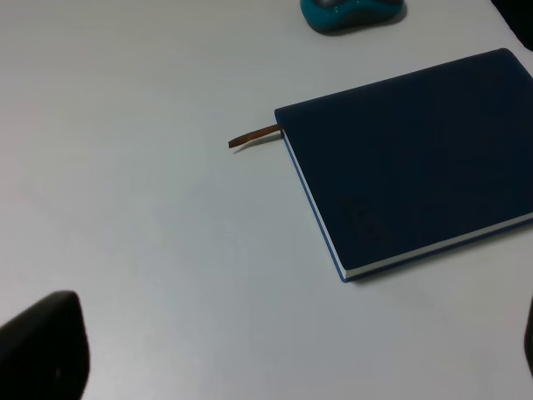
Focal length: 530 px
What direction, left or right, puts the gripper in line with the notebook? right
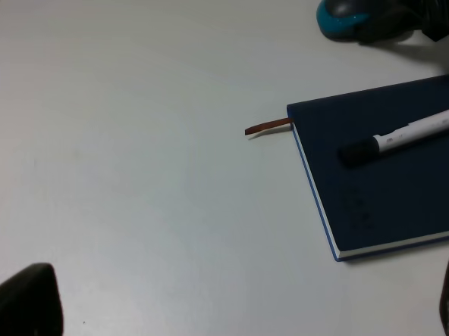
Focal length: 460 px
What direction, left or right, puts the gripper in line with the pen? right
